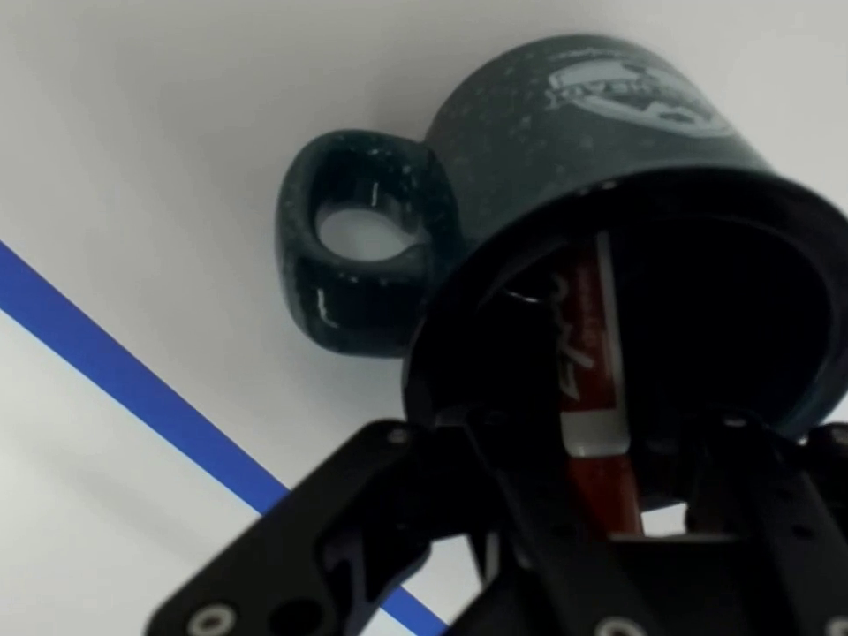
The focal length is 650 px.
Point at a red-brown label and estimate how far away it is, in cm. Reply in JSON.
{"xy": [586, 381], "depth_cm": 15.7}
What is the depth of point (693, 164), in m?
0.110
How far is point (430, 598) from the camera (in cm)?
39.1
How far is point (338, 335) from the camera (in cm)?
14.1
